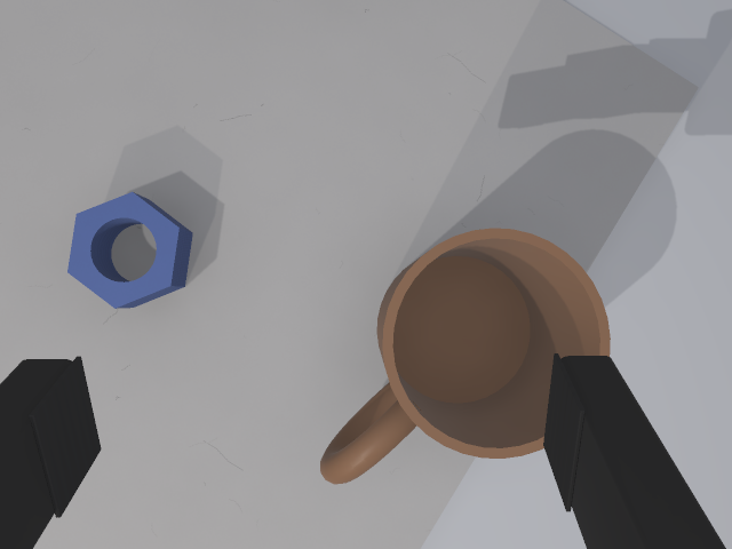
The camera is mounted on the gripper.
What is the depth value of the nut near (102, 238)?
10.3 inches.
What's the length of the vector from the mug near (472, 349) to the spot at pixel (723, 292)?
4.4 inches.
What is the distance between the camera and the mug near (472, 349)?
10.6 inches.
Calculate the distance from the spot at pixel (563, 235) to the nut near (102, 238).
7.3 inches.
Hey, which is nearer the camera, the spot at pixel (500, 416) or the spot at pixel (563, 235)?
The spot at pixel (500, 416).
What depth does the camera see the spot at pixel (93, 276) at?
10.0 inches.
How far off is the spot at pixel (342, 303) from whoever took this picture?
10.8 inches.
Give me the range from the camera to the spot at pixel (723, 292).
10.9 inches.
